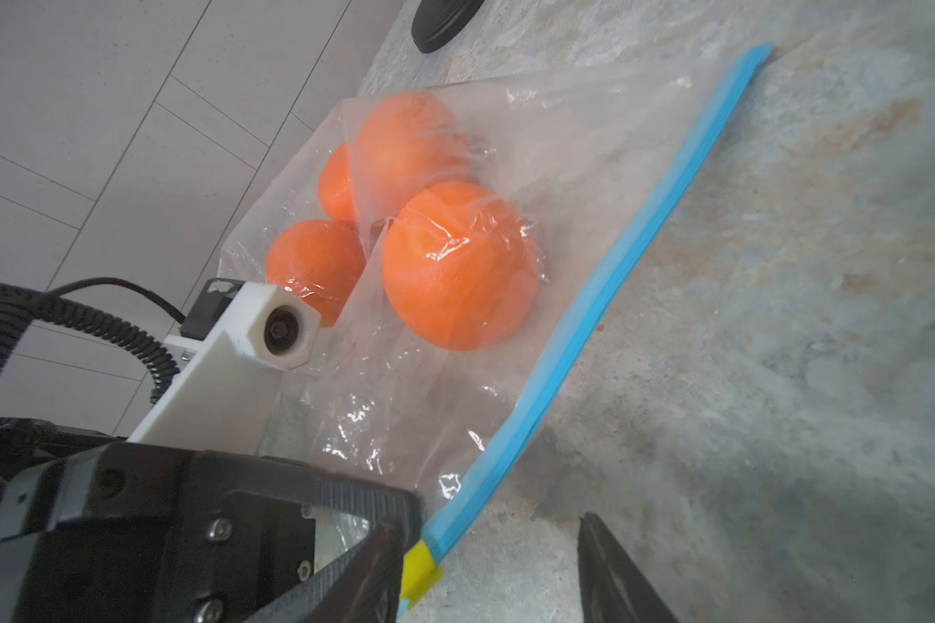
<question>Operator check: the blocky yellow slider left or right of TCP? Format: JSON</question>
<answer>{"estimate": "left"}</answer>
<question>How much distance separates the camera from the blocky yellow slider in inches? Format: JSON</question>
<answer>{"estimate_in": 3.9}</answer>
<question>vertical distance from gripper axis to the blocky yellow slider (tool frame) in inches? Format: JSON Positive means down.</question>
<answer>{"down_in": 0.6}</answer>
